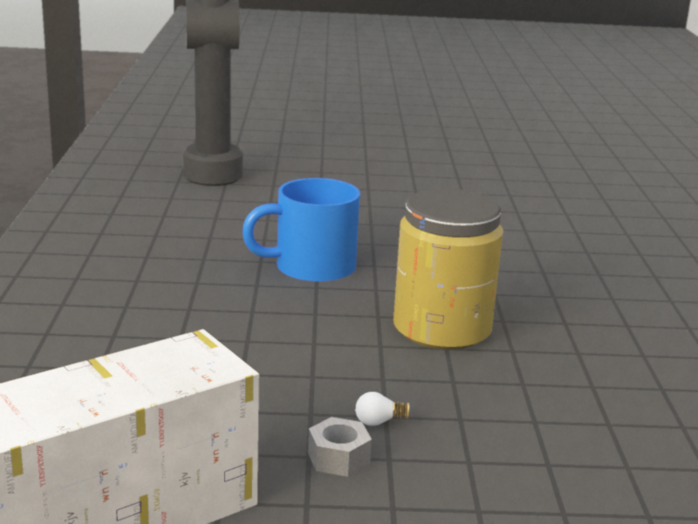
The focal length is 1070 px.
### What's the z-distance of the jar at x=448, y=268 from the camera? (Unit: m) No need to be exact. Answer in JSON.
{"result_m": 0.86}

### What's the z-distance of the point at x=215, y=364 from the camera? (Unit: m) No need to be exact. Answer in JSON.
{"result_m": 0.66}

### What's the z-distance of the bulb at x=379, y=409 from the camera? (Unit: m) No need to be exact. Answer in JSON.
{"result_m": 0.77}

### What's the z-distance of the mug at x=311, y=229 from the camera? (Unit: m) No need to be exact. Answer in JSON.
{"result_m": 0.99}

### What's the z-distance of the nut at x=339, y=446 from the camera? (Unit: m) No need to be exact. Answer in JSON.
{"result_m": 0.72}

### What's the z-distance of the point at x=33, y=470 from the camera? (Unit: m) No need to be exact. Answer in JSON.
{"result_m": 0.58}

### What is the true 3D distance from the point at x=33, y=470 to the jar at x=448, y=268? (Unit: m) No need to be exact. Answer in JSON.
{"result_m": 0.39}

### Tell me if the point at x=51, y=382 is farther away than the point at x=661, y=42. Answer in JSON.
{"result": false}

